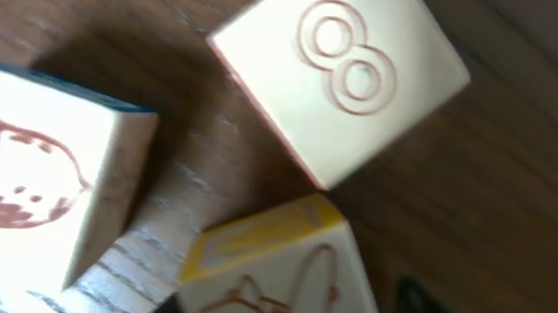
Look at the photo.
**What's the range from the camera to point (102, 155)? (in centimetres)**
6.6 centimeters

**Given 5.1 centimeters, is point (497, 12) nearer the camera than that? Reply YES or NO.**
NO

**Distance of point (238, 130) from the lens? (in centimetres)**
9.7 centimeters

